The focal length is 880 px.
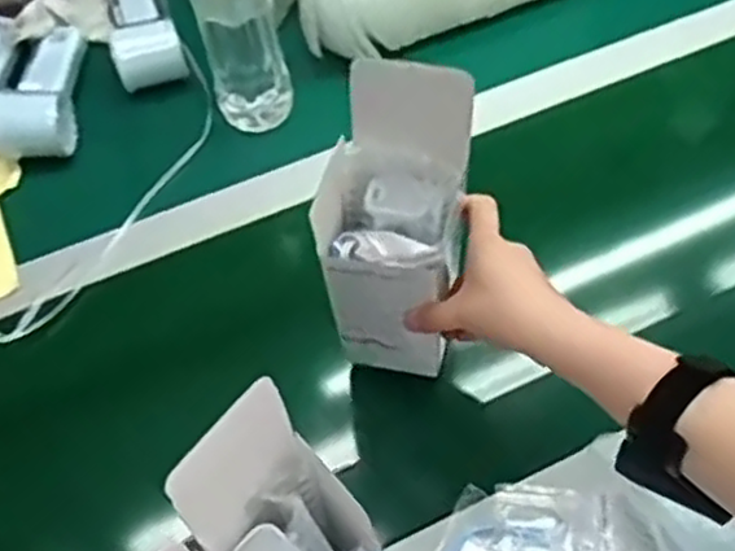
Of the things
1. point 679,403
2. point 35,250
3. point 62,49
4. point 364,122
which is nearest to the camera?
point 679,403

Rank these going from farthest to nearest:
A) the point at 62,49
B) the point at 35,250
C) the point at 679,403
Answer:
the point at 62,49
the point at 35,250
the point at 679,403

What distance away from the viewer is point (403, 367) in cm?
65.0

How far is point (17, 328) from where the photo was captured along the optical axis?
2.338 feet

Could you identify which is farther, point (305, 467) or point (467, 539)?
point (467, 539)

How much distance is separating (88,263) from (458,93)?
383 millimetres

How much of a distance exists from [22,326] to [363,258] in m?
0.33

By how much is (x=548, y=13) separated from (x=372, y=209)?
0.59 metres

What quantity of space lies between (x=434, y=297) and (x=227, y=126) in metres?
0.35

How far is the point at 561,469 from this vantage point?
60.8 centimetres

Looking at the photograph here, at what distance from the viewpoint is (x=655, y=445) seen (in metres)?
0.44

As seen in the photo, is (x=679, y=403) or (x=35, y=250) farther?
(x=35, y=250)

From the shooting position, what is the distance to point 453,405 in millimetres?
785

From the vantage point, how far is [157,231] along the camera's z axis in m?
0.76

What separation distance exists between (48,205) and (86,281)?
9.6 cm

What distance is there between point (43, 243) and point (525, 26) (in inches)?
23.52

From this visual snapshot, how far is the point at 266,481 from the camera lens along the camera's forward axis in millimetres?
440

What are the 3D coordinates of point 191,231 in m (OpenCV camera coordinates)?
(-0.147, -0.036, 0.761)

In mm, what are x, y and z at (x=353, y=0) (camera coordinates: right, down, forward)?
(-11, -235, 781)

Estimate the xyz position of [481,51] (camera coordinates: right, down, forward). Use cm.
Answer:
(13.7, -26.4, 105.7)

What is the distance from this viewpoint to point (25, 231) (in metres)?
0.77

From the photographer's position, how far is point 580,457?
59.9cm
